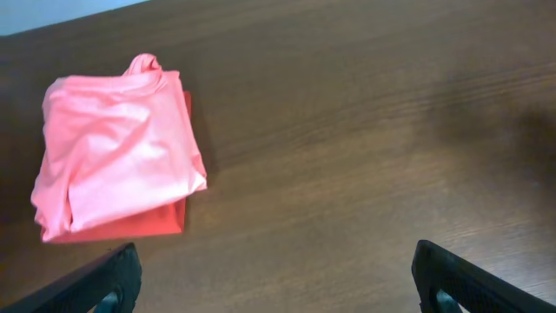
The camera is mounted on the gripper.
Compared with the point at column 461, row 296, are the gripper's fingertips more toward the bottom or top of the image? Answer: top
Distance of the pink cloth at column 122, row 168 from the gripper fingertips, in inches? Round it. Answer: 12
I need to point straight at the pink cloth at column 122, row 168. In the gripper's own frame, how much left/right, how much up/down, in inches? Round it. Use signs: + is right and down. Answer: [-7, 3]
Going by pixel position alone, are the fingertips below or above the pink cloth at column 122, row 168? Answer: below
